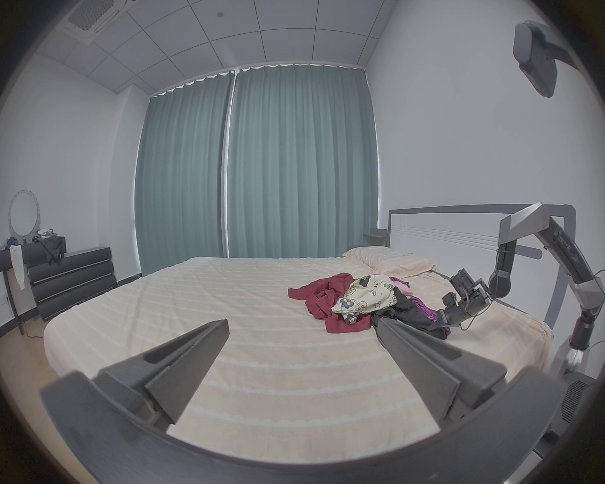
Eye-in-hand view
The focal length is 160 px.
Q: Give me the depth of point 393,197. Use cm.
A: ~147.6 centimeters
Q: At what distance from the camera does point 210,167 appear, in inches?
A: ~67.6 inches
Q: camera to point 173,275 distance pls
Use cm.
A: ~97.0 centimeters
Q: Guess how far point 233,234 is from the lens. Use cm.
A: ~183.9 centimeters
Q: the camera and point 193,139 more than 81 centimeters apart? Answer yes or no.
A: yes
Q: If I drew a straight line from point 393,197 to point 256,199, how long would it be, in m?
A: ~1.469 meters
